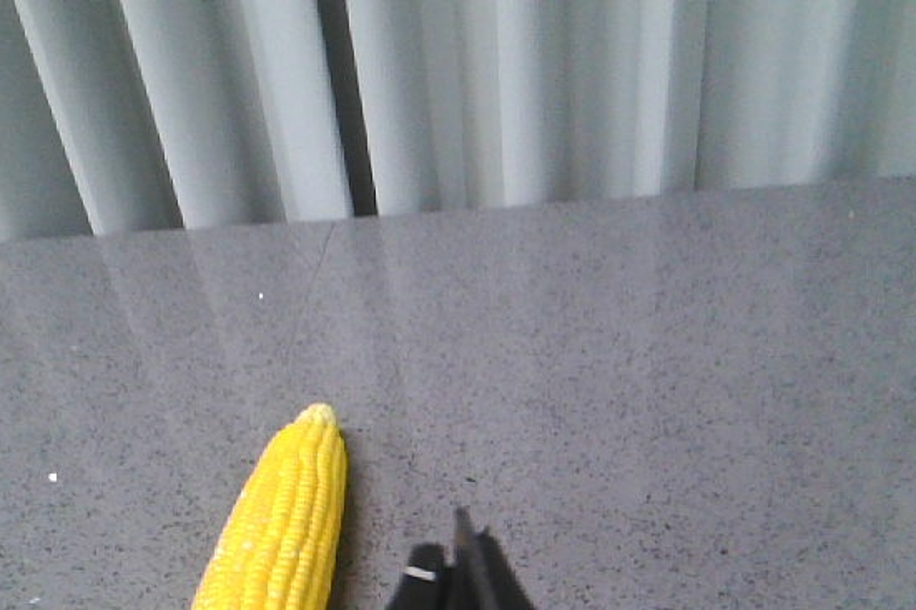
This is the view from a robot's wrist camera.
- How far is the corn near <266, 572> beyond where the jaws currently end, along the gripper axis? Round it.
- Still 18 cm.
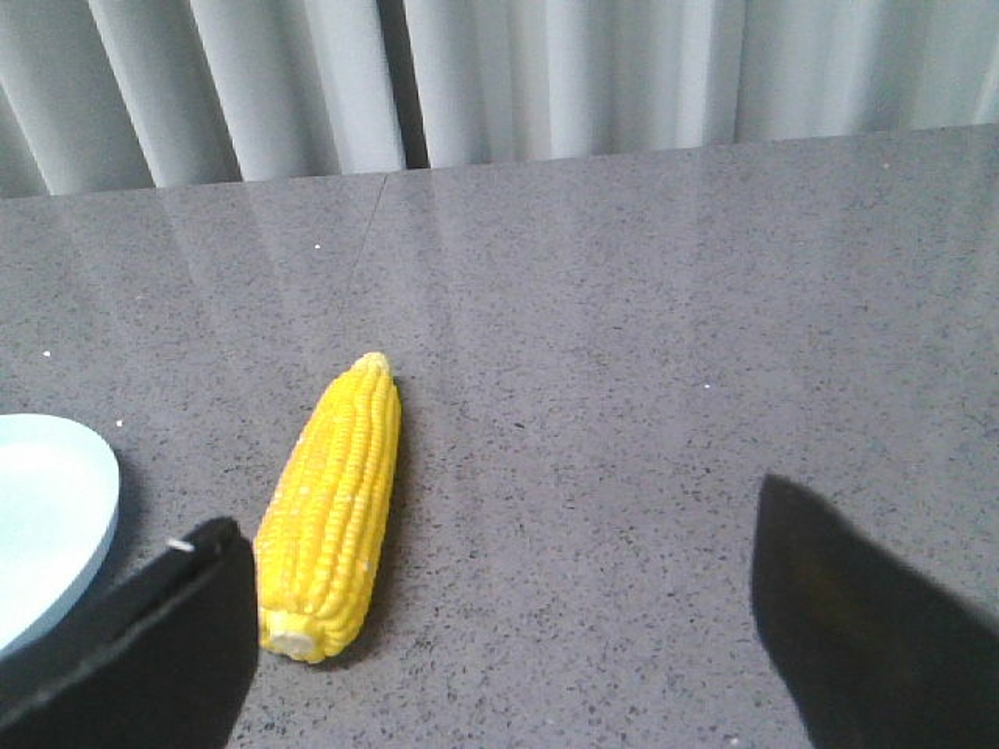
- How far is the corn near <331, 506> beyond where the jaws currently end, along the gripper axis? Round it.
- Still 18 cm.
